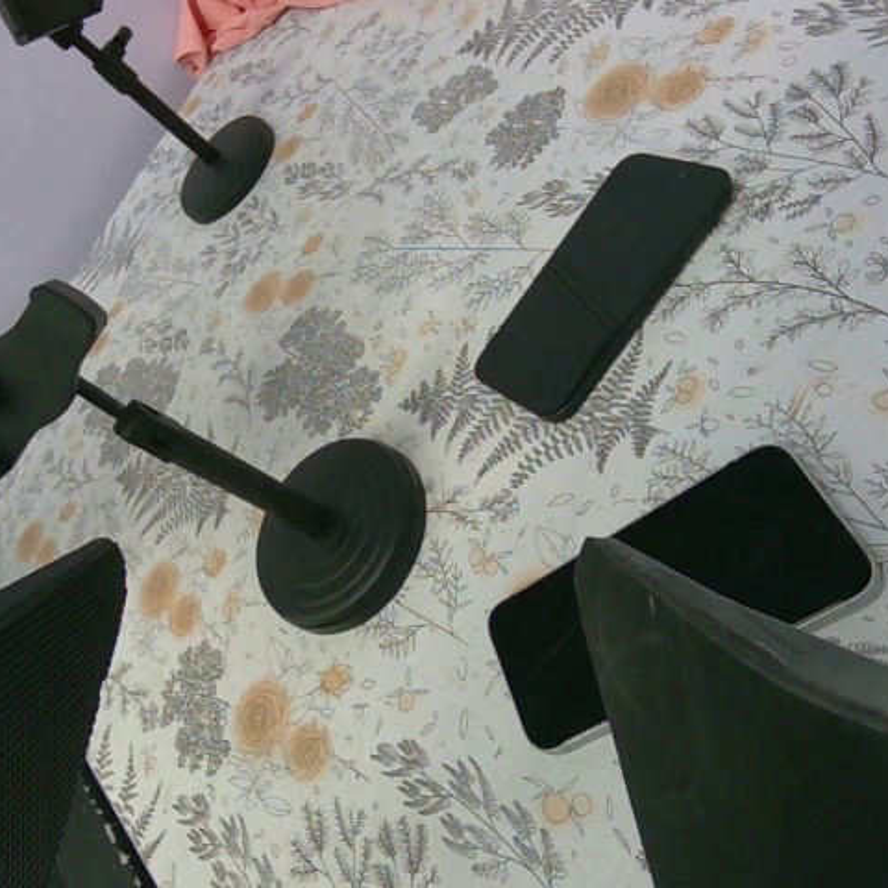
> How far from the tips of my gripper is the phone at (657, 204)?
About 32.6 cm
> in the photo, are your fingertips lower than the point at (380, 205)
Yes
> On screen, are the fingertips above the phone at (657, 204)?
No
